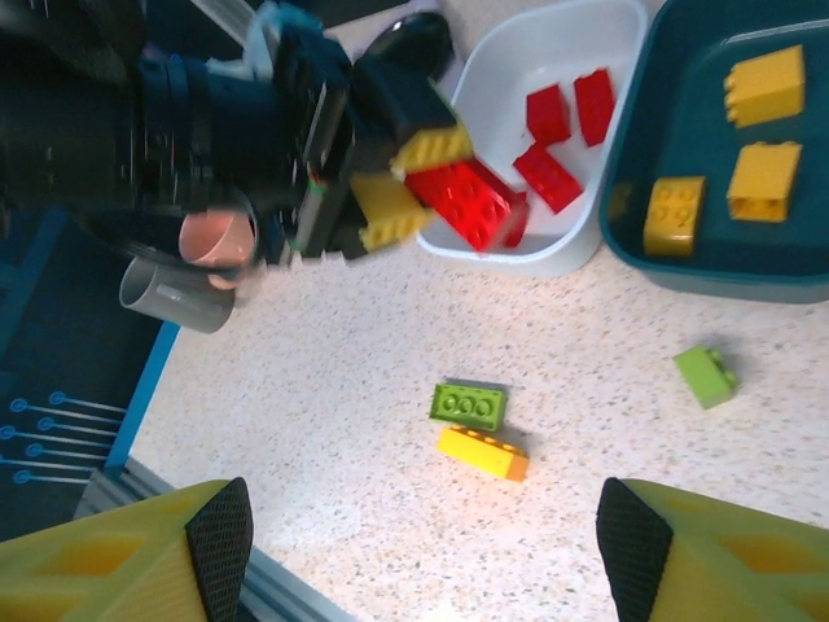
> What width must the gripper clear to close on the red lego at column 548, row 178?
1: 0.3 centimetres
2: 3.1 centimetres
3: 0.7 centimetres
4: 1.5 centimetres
2: 3.1 centimetres
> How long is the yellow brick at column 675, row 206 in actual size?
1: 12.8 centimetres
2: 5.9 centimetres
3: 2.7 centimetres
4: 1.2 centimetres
2: 5.9 centimetres
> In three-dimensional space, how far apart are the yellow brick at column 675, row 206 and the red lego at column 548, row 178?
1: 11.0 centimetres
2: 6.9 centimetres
1: 11.0 centimetres
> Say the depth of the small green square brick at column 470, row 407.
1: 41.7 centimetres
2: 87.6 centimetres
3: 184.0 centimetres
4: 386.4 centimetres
1: 41.7 centimetres
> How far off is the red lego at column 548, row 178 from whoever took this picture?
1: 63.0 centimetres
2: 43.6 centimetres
2: 43.6 centimetres
